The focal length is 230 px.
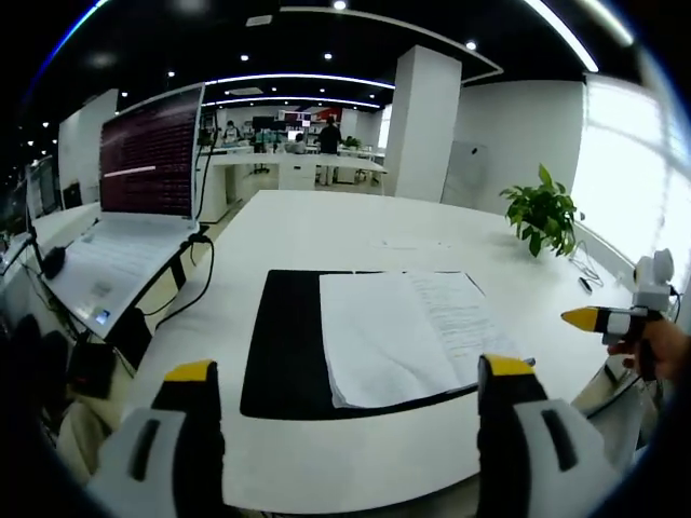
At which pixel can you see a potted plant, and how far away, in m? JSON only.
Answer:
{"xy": [541, 210], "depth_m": 0.644}

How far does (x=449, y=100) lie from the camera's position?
2.243 m

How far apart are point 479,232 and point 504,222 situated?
480mm

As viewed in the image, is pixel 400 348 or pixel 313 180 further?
pixel 313 180

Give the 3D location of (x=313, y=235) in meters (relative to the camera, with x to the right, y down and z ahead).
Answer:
(-0.099, -0.068, 0.651)

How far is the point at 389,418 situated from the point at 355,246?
1.483 ft

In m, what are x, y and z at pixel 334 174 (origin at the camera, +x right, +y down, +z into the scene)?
(-0.301, -1.850, 4.721)

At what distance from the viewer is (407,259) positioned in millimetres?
584

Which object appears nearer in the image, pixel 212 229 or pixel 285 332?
pixel 285 332

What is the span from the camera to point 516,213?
2.479ft

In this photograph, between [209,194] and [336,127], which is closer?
[209,194]

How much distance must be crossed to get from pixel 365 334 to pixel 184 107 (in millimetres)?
476

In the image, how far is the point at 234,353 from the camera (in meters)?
0.282

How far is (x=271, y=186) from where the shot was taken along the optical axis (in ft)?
12.897

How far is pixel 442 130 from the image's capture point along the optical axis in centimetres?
246.7

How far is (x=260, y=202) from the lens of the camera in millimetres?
896

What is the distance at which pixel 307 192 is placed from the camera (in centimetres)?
108.1

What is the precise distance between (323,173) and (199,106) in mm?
4647
